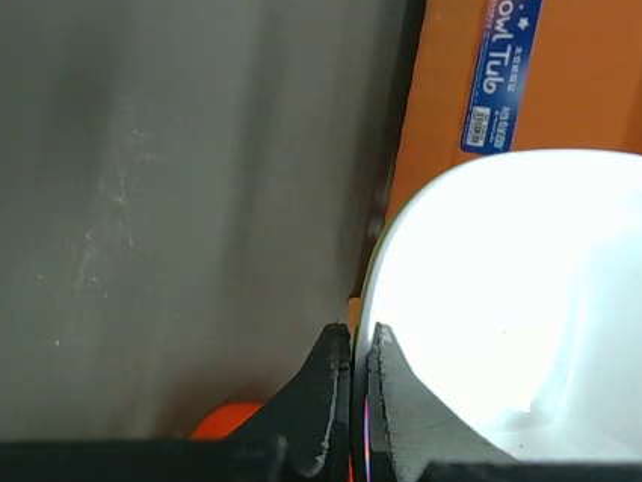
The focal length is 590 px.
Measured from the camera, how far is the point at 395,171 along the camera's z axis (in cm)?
32.0

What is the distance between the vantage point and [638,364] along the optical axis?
155mm

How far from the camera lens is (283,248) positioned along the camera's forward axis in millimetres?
310

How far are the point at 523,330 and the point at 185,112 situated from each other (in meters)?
0.165

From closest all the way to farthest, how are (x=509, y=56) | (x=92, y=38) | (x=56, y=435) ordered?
1. (x=92, y=38)
2. (x=56, y=435)
3. (x=509, y=56)

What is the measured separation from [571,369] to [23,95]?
20.0 cm

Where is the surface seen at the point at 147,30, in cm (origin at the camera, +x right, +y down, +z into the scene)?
(-6.7, -8.1, 23.4)

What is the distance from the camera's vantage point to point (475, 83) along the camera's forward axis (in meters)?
0.281

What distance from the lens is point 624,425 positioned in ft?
0.509

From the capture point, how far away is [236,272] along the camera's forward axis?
292 mm

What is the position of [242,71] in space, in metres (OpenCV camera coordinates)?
(-0.035, -0.075, 0.268)

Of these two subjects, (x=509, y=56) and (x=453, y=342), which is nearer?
(x=453, y=342)

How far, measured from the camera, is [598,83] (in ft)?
0.770

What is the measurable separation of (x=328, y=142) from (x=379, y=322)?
0.660 feet

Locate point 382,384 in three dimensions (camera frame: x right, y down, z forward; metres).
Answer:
(0.011, 0.025, 0.101)

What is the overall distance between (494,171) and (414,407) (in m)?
0.058

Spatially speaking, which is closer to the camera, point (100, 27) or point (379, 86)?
point (100, 27)

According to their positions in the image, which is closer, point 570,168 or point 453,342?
point 570,168

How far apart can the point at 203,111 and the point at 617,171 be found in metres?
0.179

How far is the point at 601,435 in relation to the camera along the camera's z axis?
157mm

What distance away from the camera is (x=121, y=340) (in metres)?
0.257

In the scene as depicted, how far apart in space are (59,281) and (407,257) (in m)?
0.159

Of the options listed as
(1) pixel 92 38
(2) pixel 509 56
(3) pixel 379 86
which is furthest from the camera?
(3) pixel 379 86
